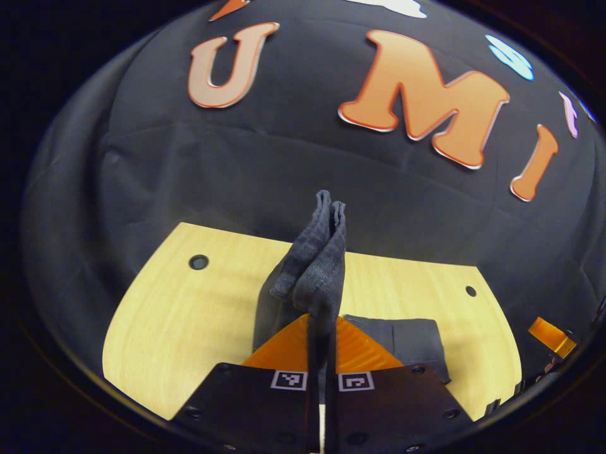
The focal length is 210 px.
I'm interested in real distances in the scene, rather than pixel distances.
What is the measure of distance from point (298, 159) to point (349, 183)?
5.32 inches

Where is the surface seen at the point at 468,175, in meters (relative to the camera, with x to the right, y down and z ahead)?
(0.394, -0.147, 0.351)

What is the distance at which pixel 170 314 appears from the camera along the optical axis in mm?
355

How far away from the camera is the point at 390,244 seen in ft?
1.78

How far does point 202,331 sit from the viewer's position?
348mm

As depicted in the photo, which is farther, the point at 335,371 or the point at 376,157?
the point at 376,157

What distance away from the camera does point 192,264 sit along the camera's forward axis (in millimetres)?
493

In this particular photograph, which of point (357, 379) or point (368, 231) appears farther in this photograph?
point (368, 231)

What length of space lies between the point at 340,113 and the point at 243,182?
0.31 meters

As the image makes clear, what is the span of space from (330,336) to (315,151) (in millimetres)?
418

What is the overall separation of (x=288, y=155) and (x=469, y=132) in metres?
0.43

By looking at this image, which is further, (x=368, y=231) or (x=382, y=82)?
(x=368, y=231)

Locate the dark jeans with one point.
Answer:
(314, 264)

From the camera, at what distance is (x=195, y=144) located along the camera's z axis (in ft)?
1.49

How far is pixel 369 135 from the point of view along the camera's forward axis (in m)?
0.36

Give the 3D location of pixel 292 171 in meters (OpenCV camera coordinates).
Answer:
(-0.027, -0.154, 0.474)

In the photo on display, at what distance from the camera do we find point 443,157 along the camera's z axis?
0.34 metres

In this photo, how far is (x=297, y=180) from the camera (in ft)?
1.60

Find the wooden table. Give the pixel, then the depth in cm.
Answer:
[172, 314], 35.5 cm
